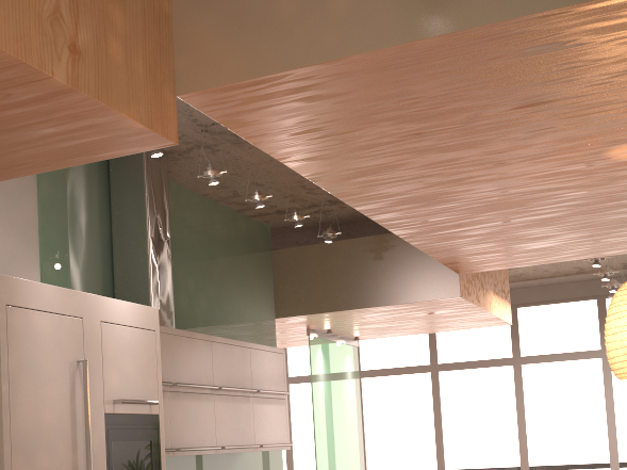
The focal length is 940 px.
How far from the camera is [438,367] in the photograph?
11.7 metres

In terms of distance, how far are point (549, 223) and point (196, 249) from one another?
243 cm

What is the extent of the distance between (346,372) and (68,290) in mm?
5571

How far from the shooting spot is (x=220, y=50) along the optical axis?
337 cm

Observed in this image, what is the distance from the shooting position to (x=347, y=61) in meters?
3.21

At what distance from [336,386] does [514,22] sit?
6361 millimetres

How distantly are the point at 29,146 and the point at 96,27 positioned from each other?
54cm

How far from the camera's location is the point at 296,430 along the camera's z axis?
40.1 feet

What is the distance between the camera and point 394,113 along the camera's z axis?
3.72 metres

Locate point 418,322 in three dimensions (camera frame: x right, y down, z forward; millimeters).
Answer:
(960, 795, 8574)

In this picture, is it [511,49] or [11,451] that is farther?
[11,451]

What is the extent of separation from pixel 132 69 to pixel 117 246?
2.59 m

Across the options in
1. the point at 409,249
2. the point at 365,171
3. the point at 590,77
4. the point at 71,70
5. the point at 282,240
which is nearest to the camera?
the point at 71,70

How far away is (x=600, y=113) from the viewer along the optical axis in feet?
12.7

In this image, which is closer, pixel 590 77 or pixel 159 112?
pixel 159 112

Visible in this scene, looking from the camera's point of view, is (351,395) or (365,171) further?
(351,395)

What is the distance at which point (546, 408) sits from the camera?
11.1 m

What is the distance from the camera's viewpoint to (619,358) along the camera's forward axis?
4.12 meters

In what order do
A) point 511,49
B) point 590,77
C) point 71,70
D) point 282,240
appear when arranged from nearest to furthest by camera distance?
1. point 71,70
2. point 511,49
3. point 590,77
4. point 282,240

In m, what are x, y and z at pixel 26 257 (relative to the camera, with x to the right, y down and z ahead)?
(-1.51, 0.12, 4.94)

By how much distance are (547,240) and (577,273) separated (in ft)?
17.1

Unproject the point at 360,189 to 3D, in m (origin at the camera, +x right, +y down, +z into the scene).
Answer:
(0.23, -0.22, 4.73)

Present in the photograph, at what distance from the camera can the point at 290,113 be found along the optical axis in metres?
3.65
